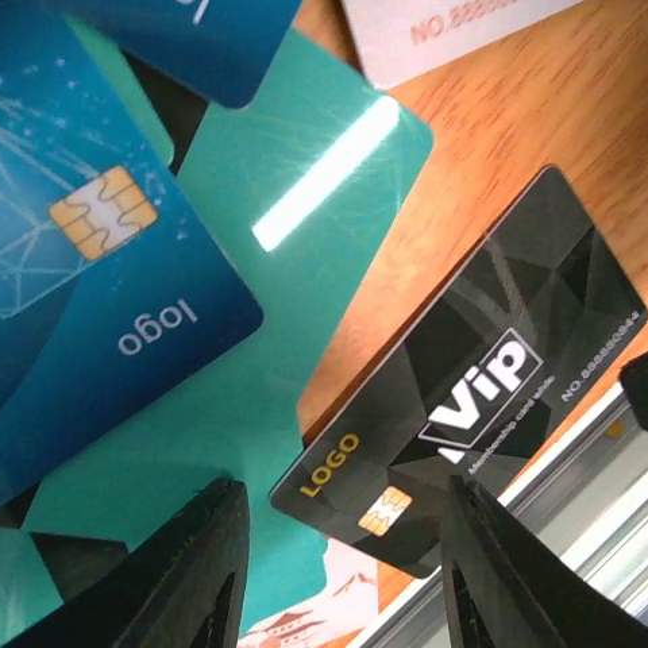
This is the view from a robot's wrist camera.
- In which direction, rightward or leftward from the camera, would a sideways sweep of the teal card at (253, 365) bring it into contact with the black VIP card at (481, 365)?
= rightward
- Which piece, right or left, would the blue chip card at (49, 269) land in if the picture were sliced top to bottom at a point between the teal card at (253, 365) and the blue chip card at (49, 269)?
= left
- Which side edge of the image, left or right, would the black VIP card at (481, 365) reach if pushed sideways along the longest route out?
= left
